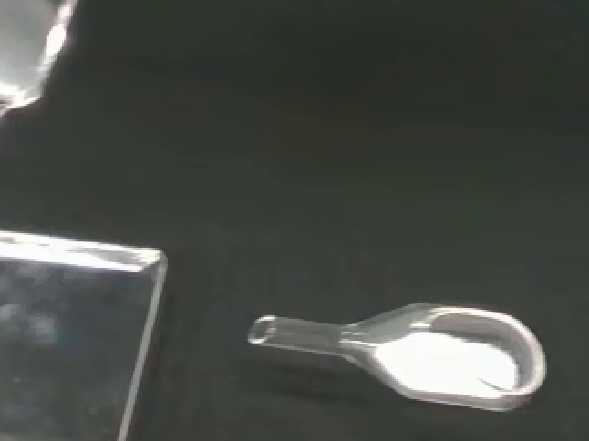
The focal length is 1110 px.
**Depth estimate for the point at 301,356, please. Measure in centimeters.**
42.3

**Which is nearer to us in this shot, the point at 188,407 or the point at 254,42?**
point at 188,407

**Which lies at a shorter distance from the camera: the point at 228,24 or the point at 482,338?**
point at 482,338

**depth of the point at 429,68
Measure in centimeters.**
51.8

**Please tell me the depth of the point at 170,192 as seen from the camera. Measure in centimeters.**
46.9

